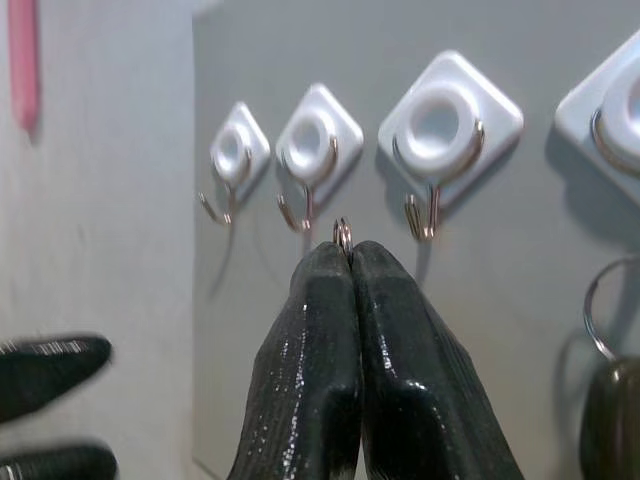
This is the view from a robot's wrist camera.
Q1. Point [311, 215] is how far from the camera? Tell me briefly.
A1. Measured from the camera, point [311, 215] is 181 millimeters away.

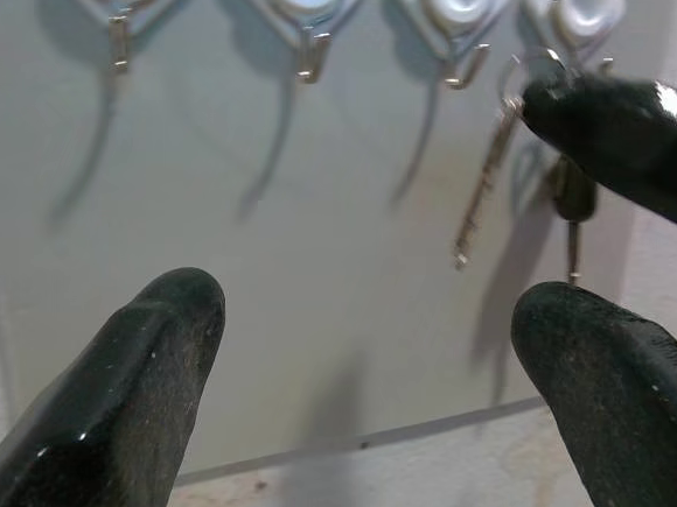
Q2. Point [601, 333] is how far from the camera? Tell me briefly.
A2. Measured from the camera, point [601, 333] is 74 millimeters away.

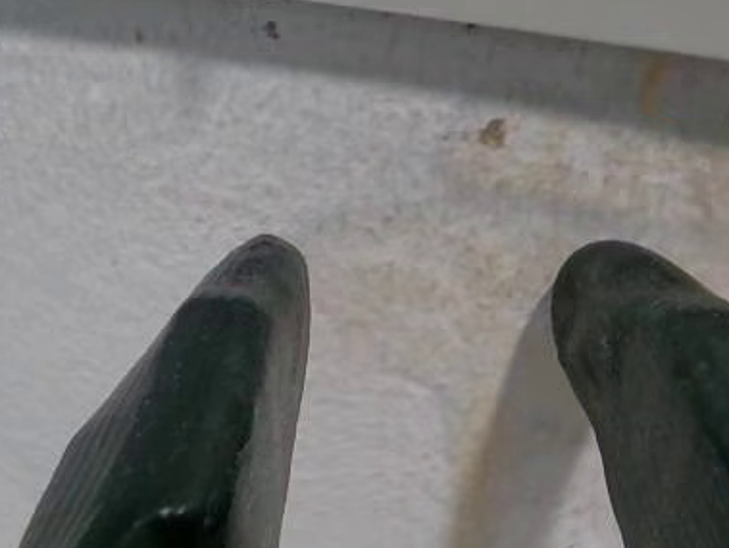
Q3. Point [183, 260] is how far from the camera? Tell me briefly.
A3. Measured from the camera, point [183, 260] is 126 millimeters away.

